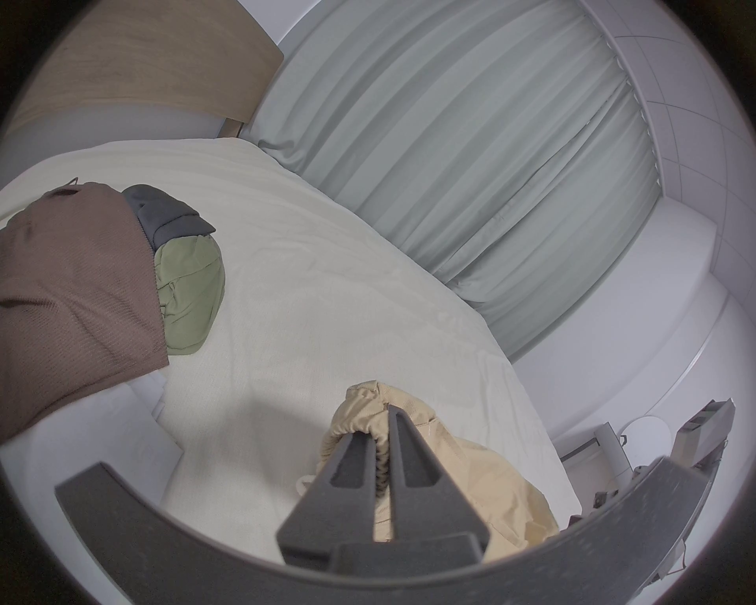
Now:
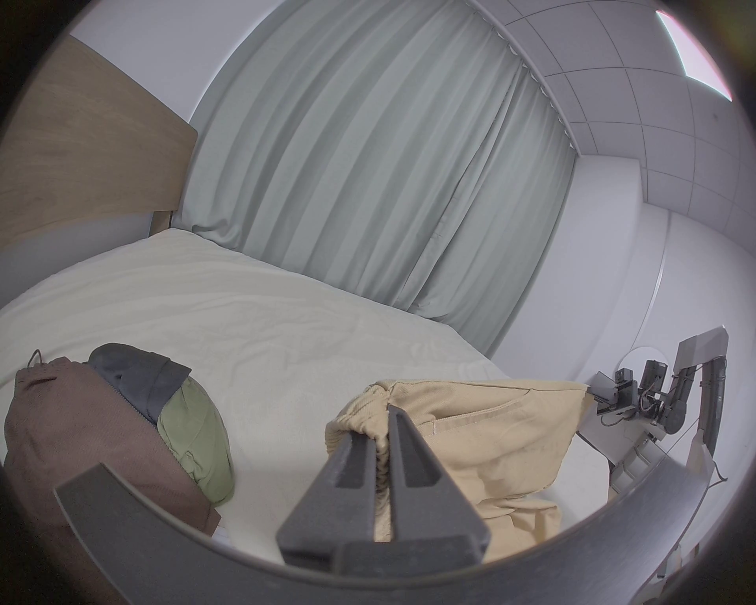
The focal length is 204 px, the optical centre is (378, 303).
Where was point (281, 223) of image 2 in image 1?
[347, 158]
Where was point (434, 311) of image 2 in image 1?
[472, 294]
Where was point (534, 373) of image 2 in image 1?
[547, 396]
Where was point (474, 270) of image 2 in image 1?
[526, 267]
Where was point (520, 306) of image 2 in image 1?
[558, 324]
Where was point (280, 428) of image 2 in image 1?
[279, 313]
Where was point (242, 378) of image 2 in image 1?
[262, 259]
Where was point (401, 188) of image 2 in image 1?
[476, 157]
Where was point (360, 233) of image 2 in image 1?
[422, 190]
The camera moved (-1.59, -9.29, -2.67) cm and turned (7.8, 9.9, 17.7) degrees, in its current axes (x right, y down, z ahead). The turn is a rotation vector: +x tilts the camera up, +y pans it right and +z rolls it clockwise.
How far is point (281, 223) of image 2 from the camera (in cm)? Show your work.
In image 1: (347, 158)
Lens distortion: too large to triangulate
Estimated depth ≈ 94.7 cm
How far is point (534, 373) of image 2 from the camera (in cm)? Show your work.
In image 1: (547, 396)
Lens distortion: too large to triangulate
Estimated depth ≈ 156.4 cm
